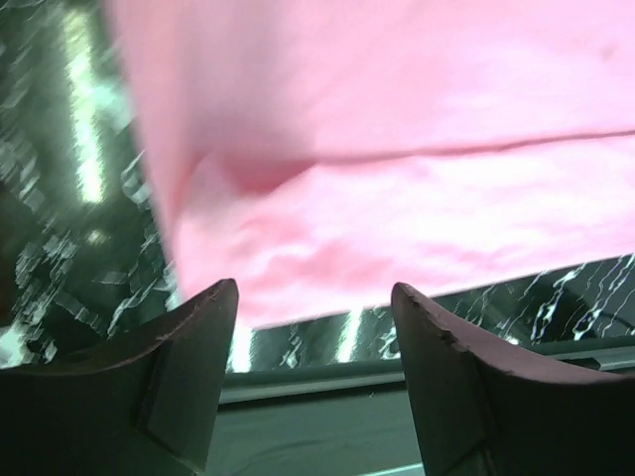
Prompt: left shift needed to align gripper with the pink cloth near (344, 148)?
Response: no

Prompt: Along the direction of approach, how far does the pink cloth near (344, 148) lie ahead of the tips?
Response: 90 mm

